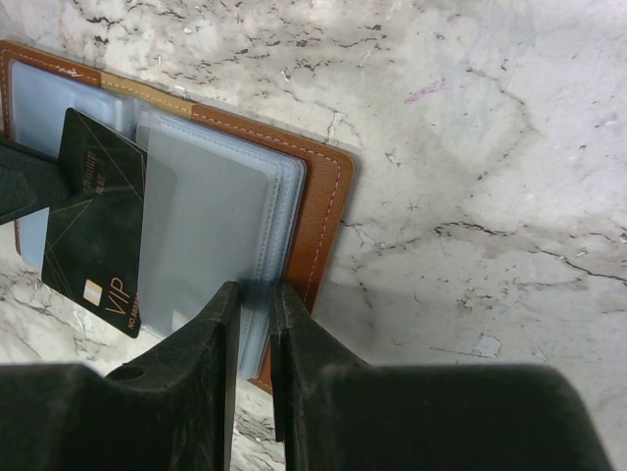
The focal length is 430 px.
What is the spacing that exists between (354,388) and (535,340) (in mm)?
113

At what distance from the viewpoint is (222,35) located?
131 millimetres

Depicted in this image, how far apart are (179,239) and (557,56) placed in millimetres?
123

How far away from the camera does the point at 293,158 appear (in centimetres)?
13.0

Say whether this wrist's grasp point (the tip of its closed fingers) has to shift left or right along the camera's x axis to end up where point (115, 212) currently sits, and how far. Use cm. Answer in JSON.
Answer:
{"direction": "left", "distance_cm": 5.6}

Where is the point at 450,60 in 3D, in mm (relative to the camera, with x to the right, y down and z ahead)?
(34, -44, 111)

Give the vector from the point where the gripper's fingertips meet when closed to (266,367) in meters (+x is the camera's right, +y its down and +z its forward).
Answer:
(0.002, 0.032, 0.017)

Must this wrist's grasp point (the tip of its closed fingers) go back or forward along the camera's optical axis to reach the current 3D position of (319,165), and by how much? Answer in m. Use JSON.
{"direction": "back", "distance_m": 0.018}

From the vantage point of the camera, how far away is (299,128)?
13.2 cm

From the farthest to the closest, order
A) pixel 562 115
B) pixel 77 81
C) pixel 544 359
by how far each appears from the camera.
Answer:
pixel 77 81 → pixel 544 359 → pixel 562 115

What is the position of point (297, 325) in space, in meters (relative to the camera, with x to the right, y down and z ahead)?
(-0.004, 0.021, 0.100)

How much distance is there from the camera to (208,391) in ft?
0.212

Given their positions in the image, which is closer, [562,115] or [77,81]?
[562,115]

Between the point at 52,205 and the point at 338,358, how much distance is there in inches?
5.72

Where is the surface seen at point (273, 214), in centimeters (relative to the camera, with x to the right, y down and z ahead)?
(-1.3, -0.7, 13.5)

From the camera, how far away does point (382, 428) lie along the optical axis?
3.1 cm

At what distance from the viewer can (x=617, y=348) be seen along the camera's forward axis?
0.119 meters

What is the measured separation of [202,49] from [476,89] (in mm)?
84

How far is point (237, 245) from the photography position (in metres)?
0.143

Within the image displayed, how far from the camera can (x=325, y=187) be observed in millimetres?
131

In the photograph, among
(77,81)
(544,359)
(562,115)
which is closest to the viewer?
(562,115)

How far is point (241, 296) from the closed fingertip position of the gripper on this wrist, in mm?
7

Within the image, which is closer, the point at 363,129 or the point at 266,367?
the point at 363,129

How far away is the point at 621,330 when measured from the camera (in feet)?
0.384

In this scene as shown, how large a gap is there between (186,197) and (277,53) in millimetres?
56

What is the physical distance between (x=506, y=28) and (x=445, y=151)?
31 mm
